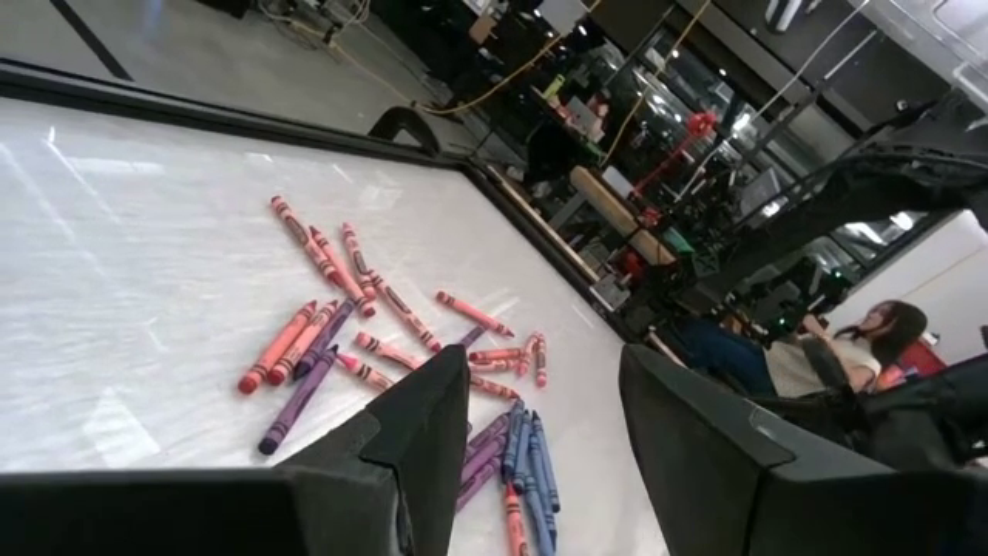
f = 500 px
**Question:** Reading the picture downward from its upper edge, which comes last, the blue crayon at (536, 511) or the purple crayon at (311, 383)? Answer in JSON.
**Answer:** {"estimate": "the blue crayon"}

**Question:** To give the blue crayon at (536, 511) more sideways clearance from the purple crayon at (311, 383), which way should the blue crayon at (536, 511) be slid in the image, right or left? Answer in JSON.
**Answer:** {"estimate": "right"}

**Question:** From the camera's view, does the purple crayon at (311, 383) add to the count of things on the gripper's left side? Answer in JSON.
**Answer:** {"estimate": "yes"}

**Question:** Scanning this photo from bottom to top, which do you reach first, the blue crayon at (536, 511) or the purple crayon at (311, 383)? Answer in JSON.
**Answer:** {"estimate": "the blue crayon"}

